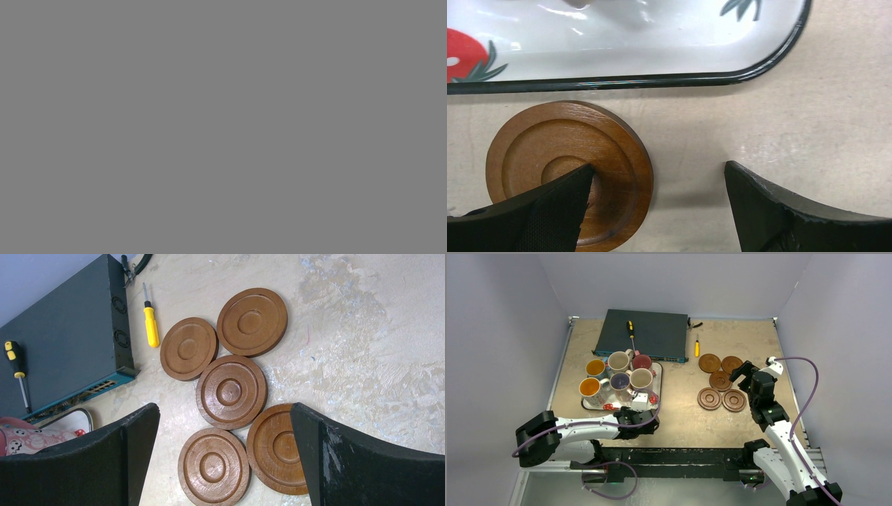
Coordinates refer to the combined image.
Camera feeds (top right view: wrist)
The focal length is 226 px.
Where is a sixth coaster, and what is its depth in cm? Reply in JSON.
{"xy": [552, 151], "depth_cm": 14.6}
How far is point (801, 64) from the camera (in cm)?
13.6
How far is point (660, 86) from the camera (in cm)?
12.6
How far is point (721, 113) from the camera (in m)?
0.14
